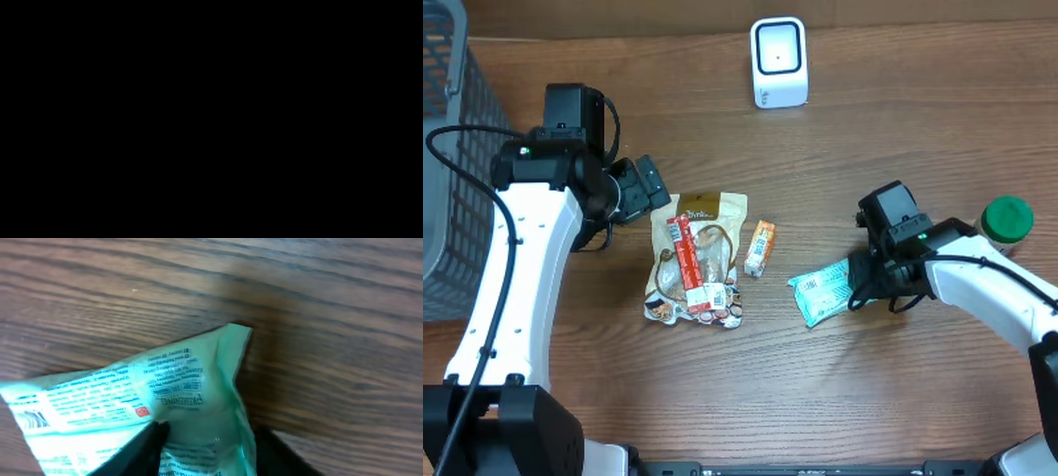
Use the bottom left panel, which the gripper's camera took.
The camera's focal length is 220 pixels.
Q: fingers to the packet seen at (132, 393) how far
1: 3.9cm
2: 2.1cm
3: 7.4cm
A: 1: 3.9cm
